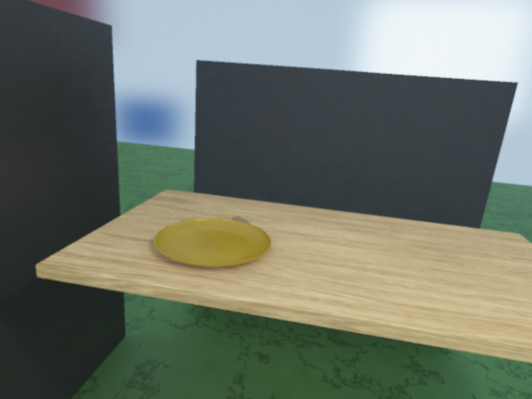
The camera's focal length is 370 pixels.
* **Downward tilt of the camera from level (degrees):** 17 degrees
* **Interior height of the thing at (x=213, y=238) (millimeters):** 17 millimeters
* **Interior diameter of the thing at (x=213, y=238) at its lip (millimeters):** 268 millimeters
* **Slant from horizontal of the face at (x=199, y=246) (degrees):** 0 degrees
